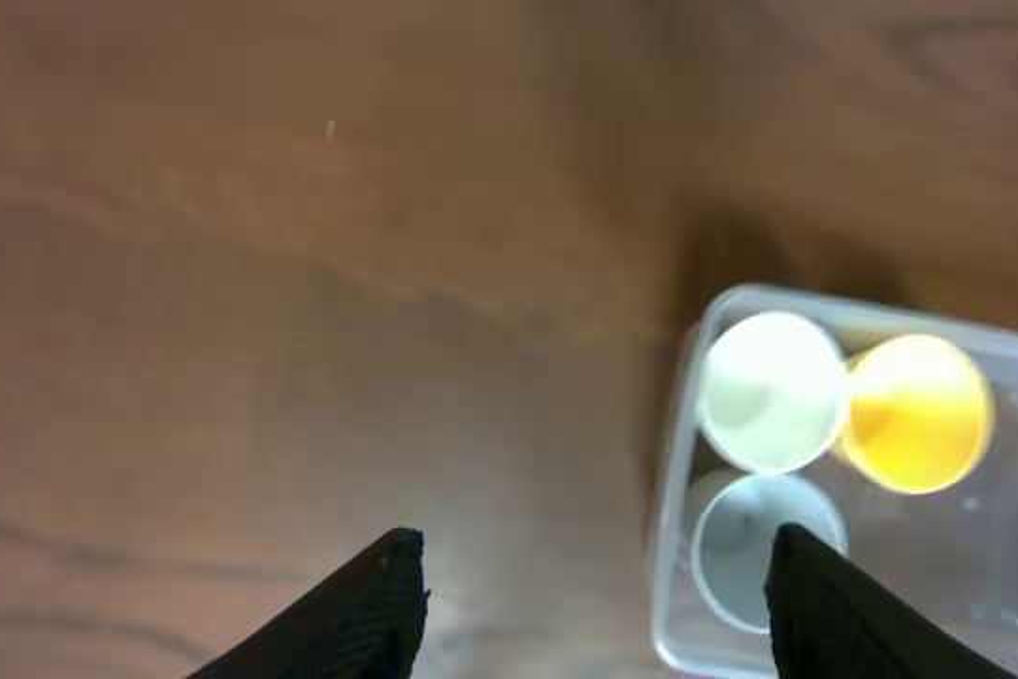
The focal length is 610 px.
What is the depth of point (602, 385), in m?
0.39
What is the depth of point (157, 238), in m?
0.38
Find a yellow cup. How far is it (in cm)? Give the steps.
Position in the image: (911, 442)
Opposite edges: (902, 493), (931, 337)
Size in pixels = √((931 − 902)² + (493 − 337)²) = 159 px
True size ≈ 8.1 cm
Distance = focal length × true size / size in pixels = 610 × 8.1 / 159 = 31.1 cm
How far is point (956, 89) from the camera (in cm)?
41.6
